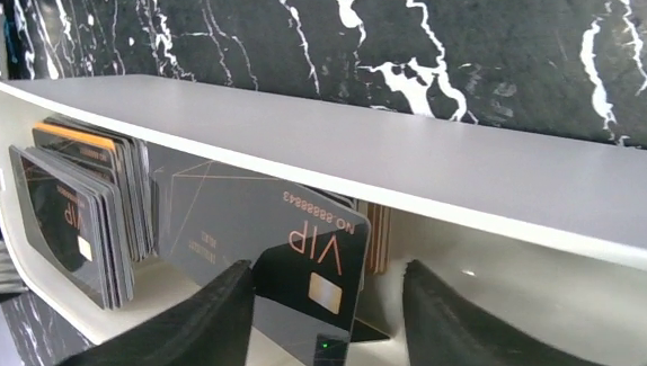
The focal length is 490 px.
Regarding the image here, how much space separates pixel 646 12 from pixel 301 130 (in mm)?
94

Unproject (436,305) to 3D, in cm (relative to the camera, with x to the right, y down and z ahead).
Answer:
(2.4, 2.6, 10.3)

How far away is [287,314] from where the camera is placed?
145 mm

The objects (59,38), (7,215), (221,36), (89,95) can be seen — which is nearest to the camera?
(89,95)

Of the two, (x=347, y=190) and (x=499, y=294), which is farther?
(x=499, y=294)

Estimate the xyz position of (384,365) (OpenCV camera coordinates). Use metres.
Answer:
(0.024, 0.072, 0.188)

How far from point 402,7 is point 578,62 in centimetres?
6.0

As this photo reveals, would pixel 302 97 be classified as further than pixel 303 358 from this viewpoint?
Yes

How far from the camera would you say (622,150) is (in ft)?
0.41

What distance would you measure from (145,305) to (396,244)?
118 millimetres

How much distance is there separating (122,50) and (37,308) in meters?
0.38

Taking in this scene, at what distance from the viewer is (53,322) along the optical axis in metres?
0.51

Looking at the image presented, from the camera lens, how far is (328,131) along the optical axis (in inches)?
5.65

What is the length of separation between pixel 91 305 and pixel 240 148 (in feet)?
0.47

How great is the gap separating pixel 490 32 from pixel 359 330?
0.402 ft

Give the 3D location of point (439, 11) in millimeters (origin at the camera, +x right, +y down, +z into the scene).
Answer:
(37, -54, 157)

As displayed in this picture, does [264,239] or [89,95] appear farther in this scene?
[89,95]

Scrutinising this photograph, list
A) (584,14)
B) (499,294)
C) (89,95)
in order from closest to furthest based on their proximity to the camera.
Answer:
(584,14)
(499,294)
(89,95)

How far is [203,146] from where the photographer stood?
0.422 feet

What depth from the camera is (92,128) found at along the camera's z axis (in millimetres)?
227

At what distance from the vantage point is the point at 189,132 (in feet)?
0.46

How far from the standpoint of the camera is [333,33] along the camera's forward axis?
7.36 inches

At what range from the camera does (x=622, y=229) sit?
79 millimetres
